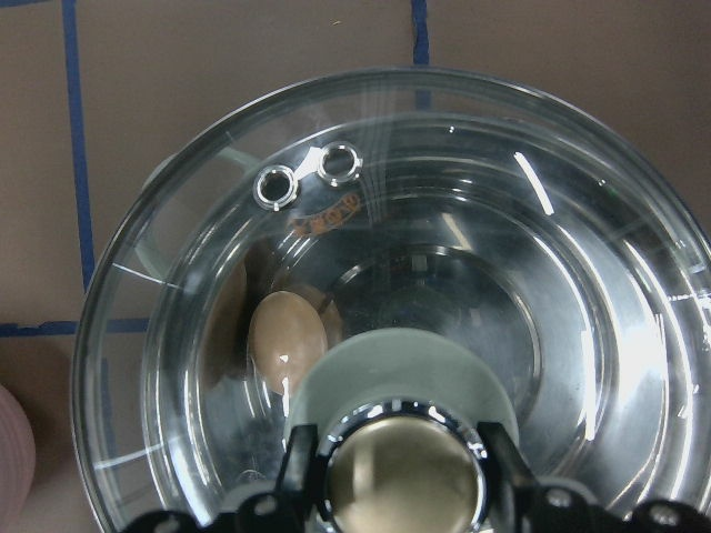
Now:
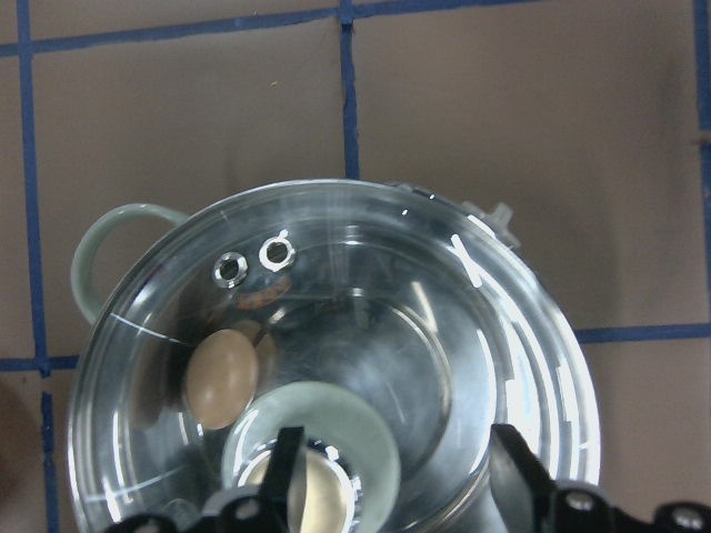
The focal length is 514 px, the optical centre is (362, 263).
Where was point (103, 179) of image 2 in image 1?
[154, 131]
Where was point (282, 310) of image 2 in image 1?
[355, 269]
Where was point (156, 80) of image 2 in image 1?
[208, 22]
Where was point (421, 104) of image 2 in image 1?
[501, 42]
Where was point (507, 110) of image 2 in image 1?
[599, 46]
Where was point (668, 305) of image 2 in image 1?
out of view
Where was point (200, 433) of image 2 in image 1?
[270, 400]
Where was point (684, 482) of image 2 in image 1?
out of view
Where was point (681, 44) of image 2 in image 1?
out of view
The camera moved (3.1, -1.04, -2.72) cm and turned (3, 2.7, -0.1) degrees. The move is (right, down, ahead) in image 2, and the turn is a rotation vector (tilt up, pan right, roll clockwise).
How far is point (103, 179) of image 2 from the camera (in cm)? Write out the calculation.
In image 1: (154, 131)
Lens distortion: small
With the camera's turn undone = (154, 131) rotated by (-3, -2.7, 0.1) degrees = (128, 157)
Disparity in x = 128 - 103 = 25 px
Pixels from centre = 128 - 362 = -234 px
Depth = (focal length · move right - pixels from centre · move ahead) / disparity = (514 · 3.1 - (-234) · (-2.72)) / 25 = (1593.4 - 636.48) / 25 = 956.92 / 25 = 38.3 cm
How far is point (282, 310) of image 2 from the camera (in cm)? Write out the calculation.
In image 1: (355, 269)
Lens distortion: small
With the camera's turn undone = (355, 269) rotated by (-3, -2.7, 0.1) degrees = (331, 296)
Disparity in x = 331 - 282 = 49 px
Pixels from centre = 331 - 362 = -31 px
Depth = (focal length · move right - pixels from centre · move ahead) / disparity = (514 · 3.1 - (-31) · (-2.72)) / 49 = (1593.4 - 84.32) / 49 = 1509.08 / 49 = 30.8 cm
